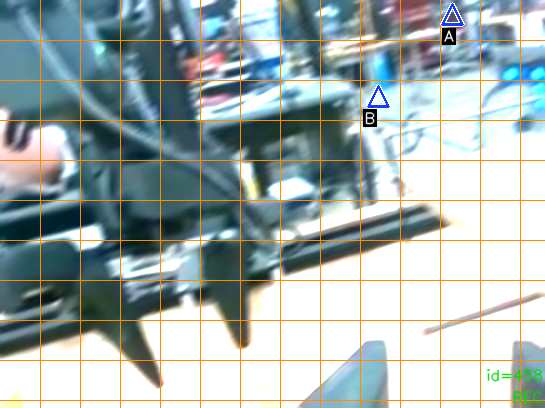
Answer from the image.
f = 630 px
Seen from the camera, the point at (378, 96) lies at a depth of 4.30 meters.
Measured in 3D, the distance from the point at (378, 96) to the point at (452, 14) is 0.71 meters.
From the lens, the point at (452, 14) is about 4.08 meters away.
